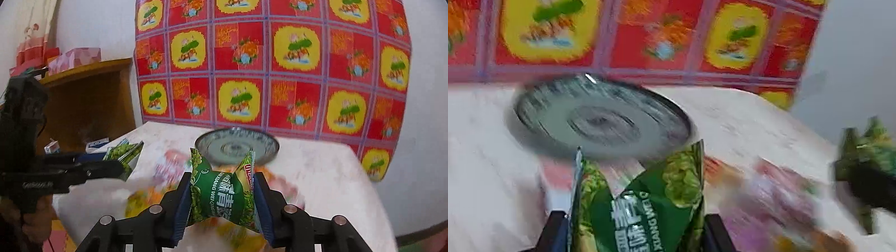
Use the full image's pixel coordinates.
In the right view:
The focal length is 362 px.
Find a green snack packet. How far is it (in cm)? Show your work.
Location: (639, 240)
Opposite edges: (571, 233), (703, 214)
Span in pixels = sqrt((703 - 571)^2 + (233 - 214)^2) = 133 px
Physical span: about 4.5 cm
Depth = focal length * physical span / span in pixels = 362 * 4.5 / 133 = 12.2 cm
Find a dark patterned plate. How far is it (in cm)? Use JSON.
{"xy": [601, 121], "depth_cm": 35.5}
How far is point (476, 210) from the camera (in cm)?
22.0
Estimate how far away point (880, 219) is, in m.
0.294
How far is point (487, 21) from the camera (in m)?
0.365
